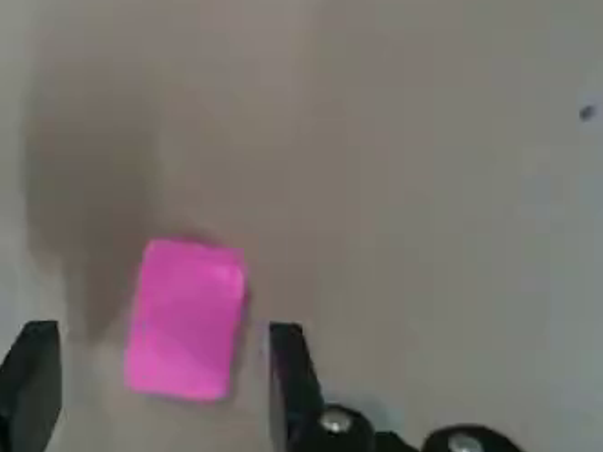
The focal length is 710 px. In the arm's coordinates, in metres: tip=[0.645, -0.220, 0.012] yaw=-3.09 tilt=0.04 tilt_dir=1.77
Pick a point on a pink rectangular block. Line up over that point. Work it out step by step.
Pink rectangular block: at (190, 294)
Where the gripper would land: (166, 351)
Error right in the picture ≈ 0.006 m
Error up in the picture ≈ 0.013 m
Picture right, in the arm's axes = (cos(yaw), sin(yaw)) = (cos(-3.09), sin(-3.09)) = (-0.999, -0.052)
Picture up, in the arm's axes = (-sin(yaw), cos(yaw)) = (0.052, -0.999)
Move = error right · picture right + error up · picture up = 0.006 · (-0.999, -0.052) + 0.013 · (0.052, -0.999) = (-0.005, -0.013) m
Target = tip + move = (0.645, -0.220) + (-0.005, -0.013) = (0.640, -0.233) m
Length of the move = √((-0.005)² + (-0.013)²) = 0.014 m
Lined up already (within 0.02 m)? 0.014 < 0.02, so yes
